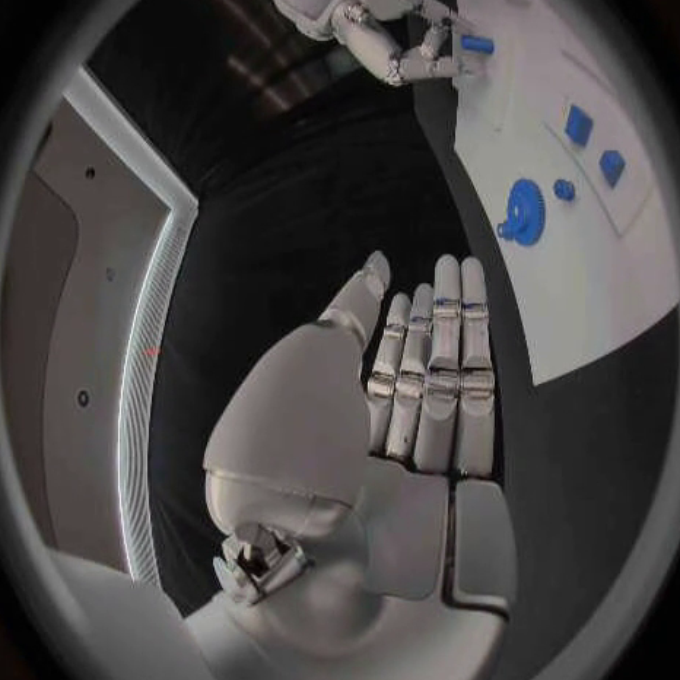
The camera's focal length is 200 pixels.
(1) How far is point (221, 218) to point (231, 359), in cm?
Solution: 92.6 cm
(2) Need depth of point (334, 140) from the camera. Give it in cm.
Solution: 96.6 cm
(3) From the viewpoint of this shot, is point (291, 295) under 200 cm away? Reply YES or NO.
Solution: YES
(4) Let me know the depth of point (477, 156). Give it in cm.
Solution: 20.8 cm
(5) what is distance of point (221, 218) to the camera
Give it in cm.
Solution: 119.0 cm
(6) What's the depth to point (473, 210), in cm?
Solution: 27.8 cm
